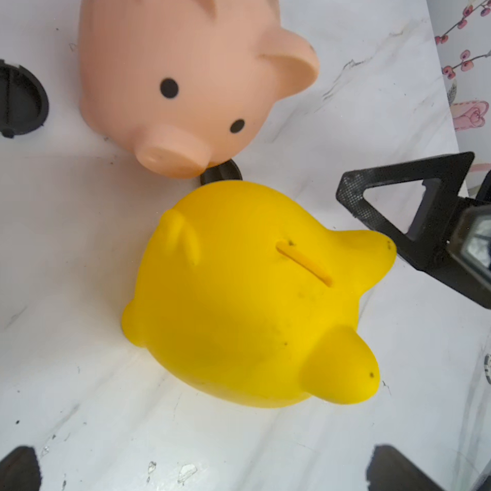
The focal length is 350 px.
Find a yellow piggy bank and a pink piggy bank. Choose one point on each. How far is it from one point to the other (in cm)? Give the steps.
Yellow piggy bank: pixel (253, 284), depth ≈ 12.4 cm
Pink piggy bank: pixel (191, 61), depth ≈ 13.7 cm
Difference across the image ≈ 8.5 cm
Depth difference = 13.7 − 12.4 = 1.3 cm
Total distance = √(difference across the image² + depth difference²) = √(8.5² + 1.3²) = 8.6 cm
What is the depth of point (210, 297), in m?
0.125
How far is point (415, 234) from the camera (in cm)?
19.9
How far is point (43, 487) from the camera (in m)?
0.162
